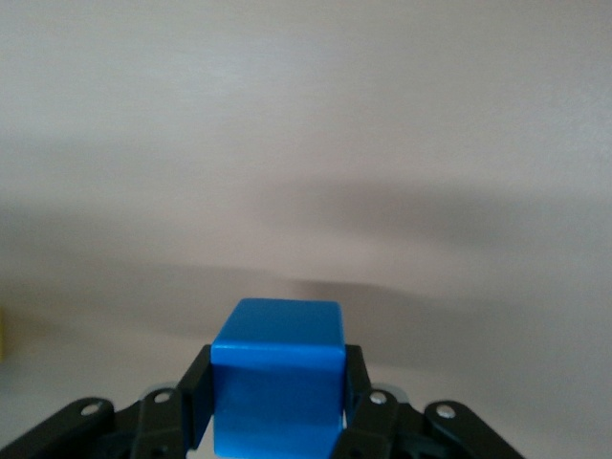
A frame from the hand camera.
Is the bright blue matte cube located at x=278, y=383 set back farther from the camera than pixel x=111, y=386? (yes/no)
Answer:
no
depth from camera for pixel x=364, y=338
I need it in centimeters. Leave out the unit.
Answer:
23.9
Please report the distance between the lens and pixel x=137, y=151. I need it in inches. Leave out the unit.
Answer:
8.8
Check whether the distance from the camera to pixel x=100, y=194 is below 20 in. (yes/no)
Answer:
yes
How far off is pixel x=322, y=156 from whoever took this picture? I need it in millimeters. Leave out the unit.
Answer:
215
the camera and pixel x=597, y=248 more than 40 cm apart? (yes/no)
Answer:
no
